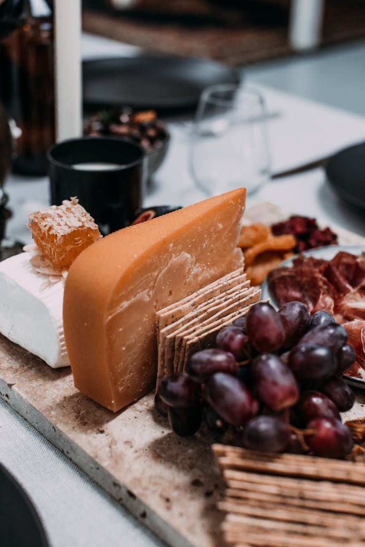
In this picture, how far from the camera is the black plate located at (150, 81)?
1.20 m
Tell which is farther away: the point at (343, 436) or the black ceramic cup.
The black ceramic cup
Given 0.34 m, is the orange cheese wedge nearer the camera than that?
Nope
